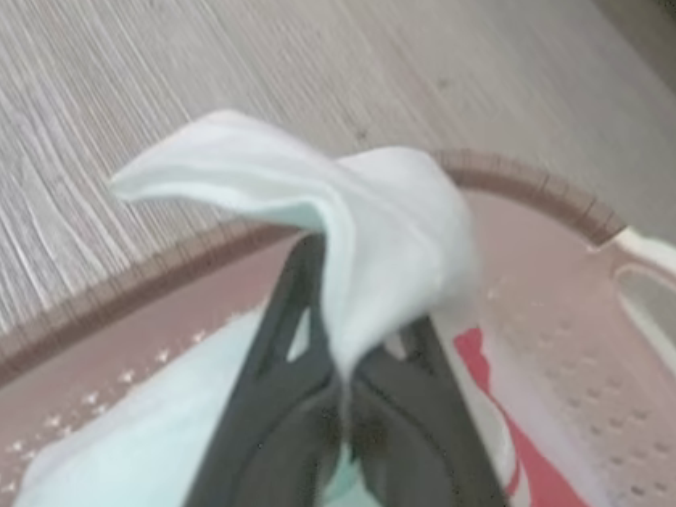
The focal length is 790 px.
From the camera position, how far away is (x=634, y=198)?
0.42 metres

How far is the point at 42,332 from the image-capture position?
0.685 feet

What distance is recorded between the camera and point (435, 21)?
17.19 inches

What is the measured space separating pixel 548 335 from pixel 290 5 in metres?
0.24

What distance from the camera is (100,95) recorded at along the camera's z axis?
1.309 ft

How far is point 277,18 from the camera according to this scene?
0.42 meters

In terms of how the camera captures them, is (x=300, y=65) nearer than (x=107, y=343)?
No

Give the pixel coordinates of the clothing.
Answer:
(374, 211)

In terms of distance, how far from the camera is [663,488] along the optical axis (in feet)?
0.90

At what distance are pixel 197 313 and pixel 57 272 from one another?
0.16 meters

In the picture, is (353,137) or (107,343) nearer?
(107,343)

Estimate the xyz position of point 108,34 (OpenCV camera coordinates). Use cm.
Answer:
(-12.2, -11.6, 41.0)

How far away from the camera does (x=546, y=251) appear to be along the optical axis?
25.1cm

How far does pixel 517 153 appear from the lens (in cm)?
41.6

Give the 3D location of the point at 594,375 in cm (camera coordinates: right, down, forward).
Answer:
(8.8, 4.2, 27.4)

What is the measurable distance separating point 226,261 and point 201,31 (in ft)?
0.76

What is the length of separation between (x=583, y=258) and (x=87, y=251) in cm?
23.3
